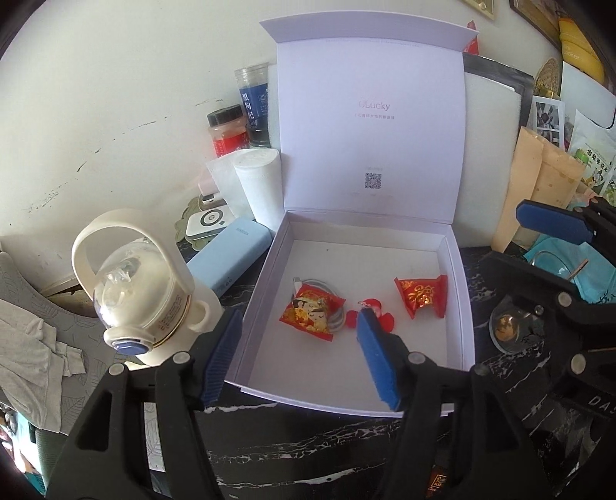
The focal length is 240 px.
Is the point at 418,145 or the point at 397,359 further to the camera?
the point at 418,145

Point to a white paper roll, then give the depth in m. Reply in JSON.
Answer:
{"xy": [262, 189], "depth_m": 0.282}

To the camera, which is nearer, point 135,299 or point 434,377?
point 434,377

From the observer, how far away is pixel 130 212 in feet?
0.40

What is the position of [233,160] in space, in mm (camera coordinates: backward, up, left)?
(-291, 115, 88)

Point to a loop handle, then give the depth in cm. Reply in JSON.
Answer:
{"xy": [172, 256], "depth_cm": 13.7}

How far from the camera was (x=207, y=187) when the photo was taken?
1.283ft

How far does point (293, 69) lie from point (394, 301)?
0.30 metres

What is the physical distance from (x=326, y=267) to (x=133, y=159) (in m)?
0.42

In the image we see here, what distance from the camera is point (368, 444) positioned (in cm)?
16.2

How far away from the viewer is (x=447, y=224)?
25.8 cm

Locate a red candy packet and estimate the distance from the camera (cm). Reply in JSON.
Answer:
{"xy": [422, 296], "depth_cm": 22.8}

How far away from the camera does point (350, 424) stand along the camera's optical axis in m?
0.18

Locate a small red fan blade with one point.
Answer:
(387, 322)

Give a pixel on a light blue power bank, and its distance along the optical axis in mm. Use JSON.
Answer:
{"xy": [227, 262], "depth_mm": 301}

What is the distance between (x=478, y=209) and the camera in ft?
0.84

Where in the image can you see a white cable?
(308,281)

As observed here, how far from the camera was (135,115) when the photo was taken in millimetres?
303

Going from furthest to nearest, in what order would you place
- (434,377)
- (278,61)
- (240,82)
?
(240,82) → (278,61) → (434,377)

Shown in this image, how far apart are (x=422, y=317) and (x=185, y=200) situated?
48.4 centimetres

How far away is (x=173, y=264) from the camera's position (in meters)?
0.14

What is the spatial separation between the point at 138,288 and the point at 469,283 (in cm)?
36.5

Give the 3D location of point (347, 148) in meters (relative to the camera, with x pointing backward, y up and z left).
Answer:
(-0.250, 0.113, -0.053)
